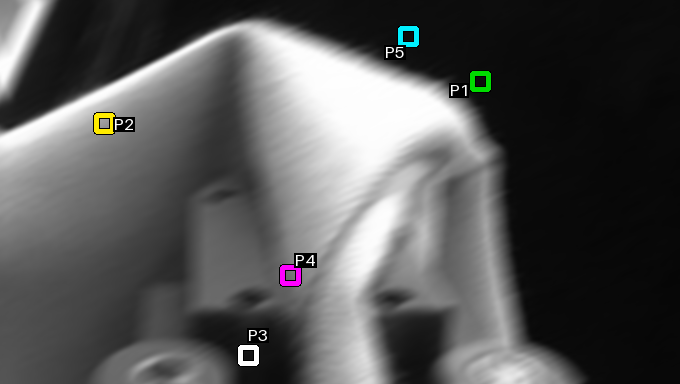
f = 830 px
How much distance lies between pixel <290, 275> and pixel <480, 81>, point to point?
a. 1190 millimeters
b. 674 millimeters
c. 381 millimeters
a
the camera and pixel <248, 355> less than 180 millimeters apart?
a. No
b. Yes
b
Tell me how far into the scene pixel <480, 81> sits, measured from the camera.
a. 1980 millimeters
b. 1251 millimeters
b
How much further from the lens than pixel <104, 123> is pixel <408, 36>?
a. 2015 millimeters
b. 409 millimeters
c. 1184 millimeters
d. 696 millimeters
c
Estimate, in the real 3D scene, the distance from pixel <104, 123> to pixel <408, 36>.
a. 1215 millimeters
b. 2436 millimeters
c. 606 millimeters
a
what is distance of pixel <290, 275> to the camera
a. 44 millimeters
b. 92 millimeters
b
